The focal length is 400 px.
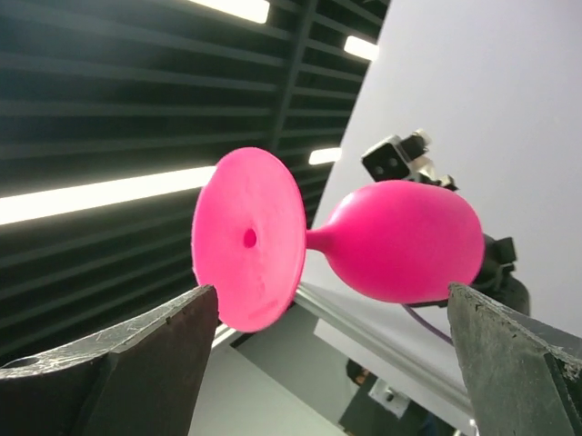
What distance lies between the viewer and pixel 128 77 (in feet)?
5.760

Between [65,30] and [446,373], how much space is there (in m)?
1.696

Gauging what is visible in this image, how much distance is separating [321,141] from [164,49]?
1.706m

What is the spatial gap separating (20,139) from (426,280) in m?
1.752

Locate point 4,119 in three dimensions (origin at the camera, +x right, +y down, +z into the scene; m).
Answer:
(-1.004, -0.347, 1.508)

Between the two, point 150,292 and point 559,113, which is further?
point 150,292

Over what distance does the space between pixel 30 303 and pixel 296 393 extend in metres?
2.042

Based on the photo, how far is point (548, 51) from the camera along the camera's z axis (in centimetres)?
57.4

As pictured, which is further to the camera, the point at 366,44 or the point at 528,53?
the point at 366,44

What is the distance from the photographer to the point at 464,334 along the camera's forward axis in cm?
12.2

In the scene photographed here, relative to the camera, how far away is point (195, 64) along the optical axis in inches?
79.09

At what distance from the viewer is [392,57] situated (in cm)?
72.4

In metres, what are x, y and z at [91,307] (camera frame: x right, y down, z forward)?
(-1.038, 0.472, 2.183)

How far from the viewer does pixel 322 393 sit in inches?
124.59

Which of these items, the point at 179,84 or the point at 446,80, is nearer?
the point at 446,80

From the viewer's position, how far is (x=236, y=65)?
222.3 cm

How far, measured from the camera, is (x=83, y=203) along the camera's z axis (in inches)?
68.26
